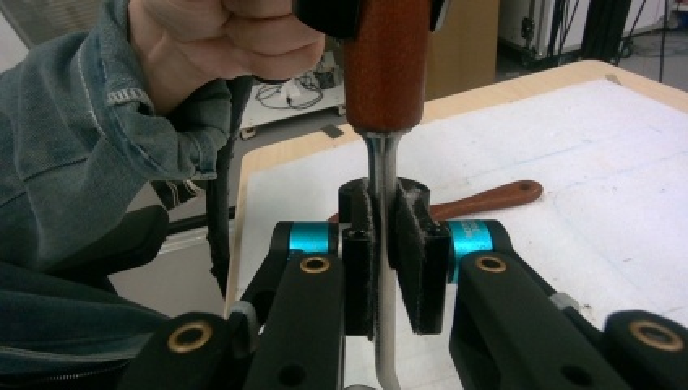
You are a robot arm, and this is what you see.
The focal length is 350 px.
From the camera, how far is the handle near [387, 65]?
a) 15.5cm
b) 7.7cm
b
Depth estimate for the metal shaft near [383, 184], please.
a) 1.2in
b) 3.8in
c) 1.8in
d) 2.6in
b
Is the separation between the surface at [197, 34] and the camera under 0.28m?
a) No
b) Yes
b
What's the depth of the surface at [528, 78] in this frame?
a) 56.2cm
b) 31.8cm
a
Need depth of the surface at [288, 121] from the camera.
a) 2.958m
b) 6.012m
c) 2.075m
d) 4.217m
c
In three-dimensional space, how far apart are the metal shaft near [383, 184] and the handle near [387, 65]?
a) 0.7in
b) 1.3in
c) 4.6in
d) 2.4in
b
